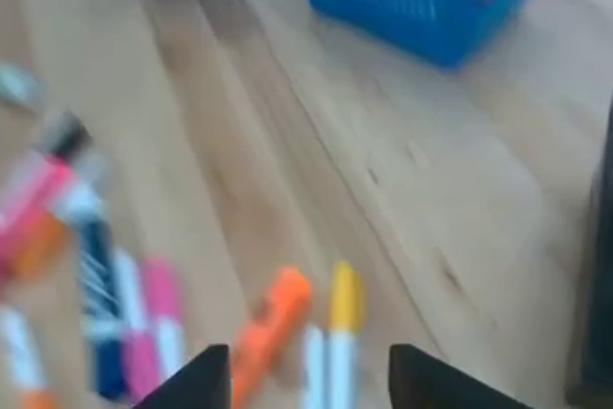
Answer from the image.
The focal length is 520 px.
If the yellow-capped marker @ column 348, row 296 tows the pink marker @ column 160, row 280 behind it, which way is the pair heading in the image, right or left?
=> right
In the camera view, does sliding the pink marker @ column 160, row 280 away from the yellow-capped marker @ column 348, row 296 mean moving it right or left?
=> left
